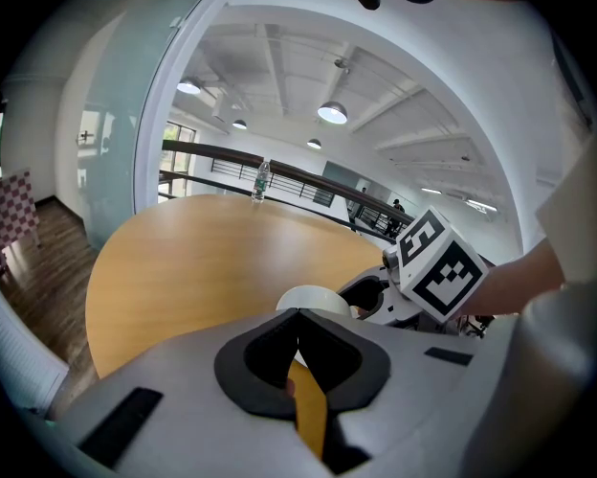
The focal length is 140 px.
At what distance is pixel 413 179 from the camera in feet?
18.438

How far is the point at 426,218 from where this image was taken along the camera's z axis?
117mm

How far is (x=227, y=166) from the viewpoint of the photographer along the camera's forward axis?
5.043 metres

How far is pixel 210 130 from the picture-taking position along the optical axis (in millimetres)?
4526

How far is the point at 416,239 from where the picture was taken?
117 mm

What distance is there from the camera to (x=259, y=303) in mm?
208

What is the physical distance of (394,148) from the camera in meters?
4.535

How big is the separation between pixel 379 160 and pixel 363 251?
674.1 cm

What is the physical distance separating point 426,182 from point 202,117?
32.623 feet

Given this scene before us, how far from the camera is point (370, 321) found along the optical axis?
136 millimetres

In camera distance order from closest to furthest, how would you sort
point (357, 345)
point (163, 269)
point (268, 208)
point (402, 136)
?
point (357, 345)
point (163, 269)
point (268, 208)
point (402, 136)

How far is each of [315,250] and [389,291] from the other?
292 mm

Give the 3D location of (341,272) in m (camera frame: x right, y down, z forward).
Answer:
(0.111, 0.088, 0.365)

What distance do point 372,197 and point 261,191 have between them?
709 millimetres

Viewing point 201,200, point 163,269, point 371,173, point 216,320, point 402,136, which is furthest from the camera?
point 371,173

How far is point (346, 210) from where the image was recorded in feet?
17.605

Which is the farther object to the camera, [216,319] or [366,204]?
[366,204]

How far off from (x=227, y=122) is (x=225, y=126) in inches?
80.80

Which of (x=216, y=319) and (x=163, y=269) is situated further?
(x=163, y=269)

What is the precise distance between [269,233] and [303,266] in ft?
0.544

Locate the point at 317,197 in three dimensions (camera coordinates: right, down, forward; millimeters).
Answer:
(713, -1571, 5362)

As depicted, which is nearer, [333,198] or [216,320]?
[216,320]

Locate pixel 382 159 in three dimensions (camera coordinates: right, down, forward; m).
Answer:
(3.657, -3.457, 5.335)
